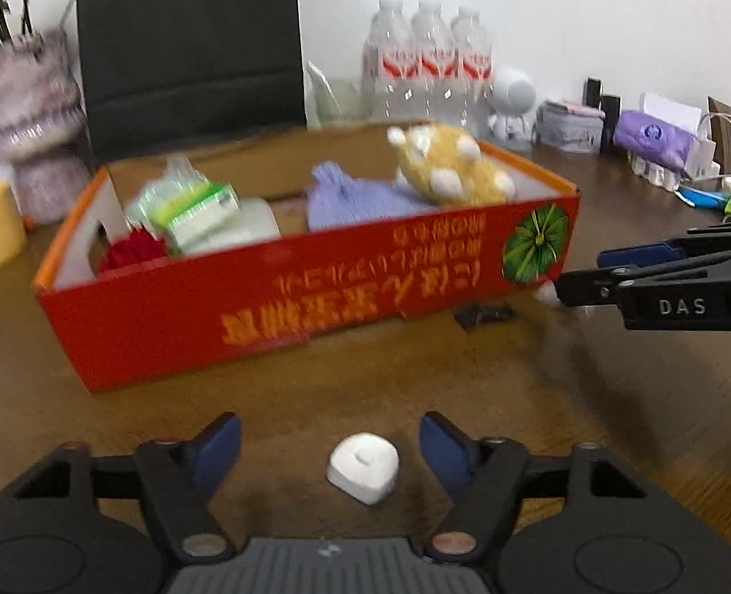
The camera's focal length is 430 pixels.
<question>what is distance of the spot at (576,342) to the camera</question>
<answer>Maybe 9.6 inches.</answer>
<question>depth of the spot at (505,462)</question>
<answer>Roughly 3.5 inches.</answer>
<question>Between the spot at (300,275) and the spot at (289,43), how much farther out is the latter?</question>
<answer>Close to 8.1 inches.</answer>
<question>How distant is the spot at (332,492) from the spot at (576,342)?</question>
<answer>6.8 inches</answer>
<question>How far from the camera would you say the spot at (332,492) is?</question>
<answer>Maybe 6.4 inches.</answer>
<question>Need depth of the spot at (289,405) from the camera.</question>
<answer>I'd estimate 8.0 inches.</answer>
